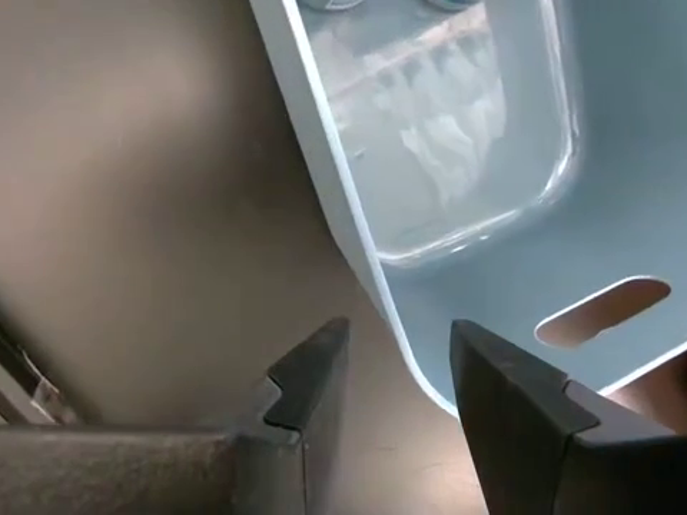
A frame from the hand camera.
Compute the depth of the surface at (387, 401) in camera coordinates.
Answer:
27.1 cm
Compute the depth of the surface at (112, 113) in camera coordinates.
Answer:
19.3 cm
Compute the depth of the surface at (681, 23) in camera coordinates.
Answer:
19.8 cm
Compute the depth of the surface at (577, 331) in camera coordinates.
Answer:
30.0 cm
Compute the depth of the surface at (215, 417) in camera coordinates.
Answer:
24.1 cm
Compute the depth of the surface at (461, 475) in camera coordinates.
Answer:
30.5 cm
